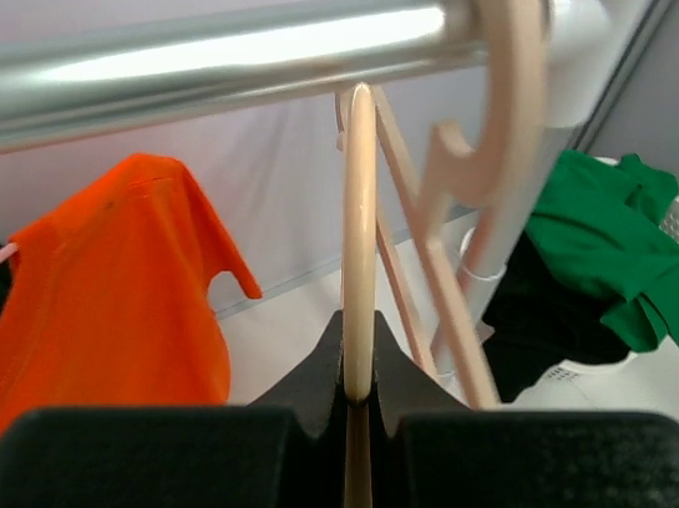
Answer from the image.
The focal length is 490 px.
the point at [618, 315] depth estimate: 53.3 centimeters.
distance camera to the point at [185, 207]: 34.0 centimeters.
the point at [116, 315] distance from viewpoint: 30.0 centimeters.
